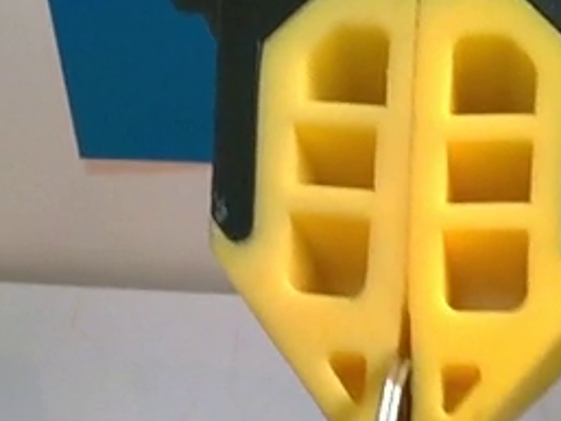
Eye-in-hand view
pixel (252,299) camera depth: 10.8 cm
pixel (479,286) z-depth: 10.7 cm
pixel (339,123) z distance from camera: 10.6 cm
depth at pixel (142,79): 80.0 cm
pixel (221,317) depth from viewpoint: 81.5 cm
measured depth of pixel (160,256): 88.3 cm
